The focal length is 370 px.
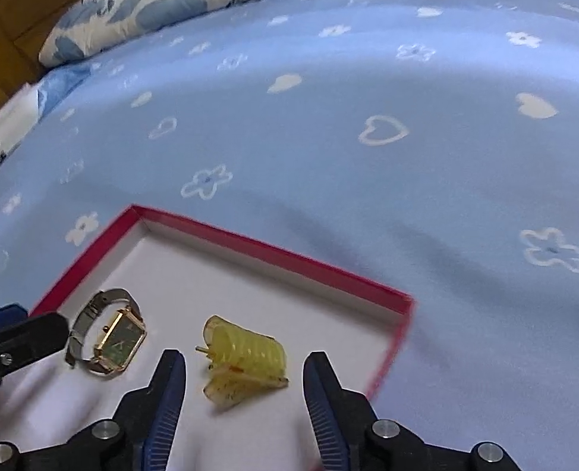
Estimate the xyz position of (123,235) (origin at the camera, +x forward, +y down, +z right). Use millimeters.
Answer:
(255, -1, -124)

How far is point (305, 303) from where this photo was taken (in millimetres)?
189

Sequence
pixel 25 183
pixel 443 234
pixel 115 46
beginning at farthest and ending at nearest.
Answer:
pixel 115 46 → pixel 25 183 → pixel 443 234

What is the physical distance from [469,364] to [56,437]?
0.23 metres

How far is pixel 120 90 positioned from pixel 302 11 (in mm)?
345

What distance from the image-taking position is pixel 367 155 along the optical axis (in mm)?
253

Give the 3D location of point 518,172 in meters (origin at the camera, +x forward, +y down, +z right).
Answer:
(0.204, -0.044, 0.152)

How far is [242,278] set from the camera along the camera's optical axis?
0.21 meters

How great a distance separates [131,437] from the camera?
0.07m

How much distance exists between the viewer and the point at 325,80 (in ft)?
1.13

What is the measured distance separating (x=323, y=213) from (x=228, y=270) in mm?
68

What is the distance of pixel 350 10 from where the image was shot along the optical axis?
489 mm

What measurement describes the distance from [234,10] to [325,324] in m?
0.76

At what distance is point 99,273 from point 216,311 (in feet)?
0.35

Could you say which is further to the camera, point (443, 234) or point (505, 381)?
point (443, 234)

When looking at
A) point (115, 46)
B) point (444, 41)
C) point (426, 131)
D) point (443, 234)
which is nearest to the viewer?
point (443, 234)

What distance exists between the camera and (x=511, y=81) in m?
0.27

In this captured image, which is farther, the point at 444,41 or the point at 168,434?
the point at 444,41

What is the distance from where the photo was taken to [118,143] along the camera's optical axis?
41.0 cm

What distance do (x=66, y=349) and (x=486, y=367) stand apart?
0.788 feet

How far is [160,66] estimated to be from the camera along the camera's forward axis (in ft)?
1.87

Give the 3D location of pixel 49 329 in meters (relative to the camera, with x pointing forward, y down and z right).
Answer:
(0.128, 0.039, -0.102)

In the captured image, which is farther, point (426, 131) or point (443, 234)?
point (426, 131)
